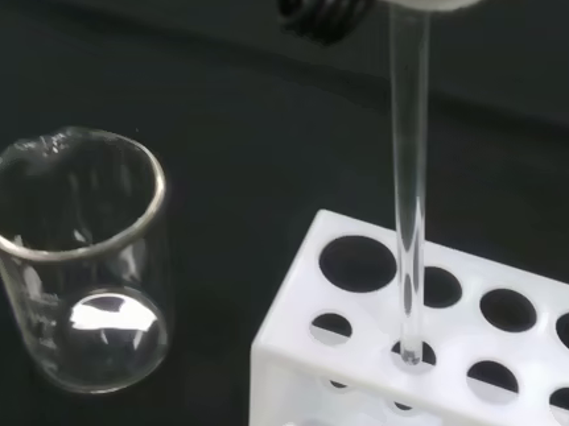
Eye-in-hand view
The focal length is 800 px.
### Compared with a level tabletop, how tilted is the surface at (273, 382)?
90°

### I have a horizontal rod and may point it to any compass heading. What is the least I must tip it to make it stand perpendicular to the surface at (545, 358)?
89°

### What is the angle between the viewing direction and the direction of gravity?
42°

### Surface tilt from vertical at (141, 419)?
90°

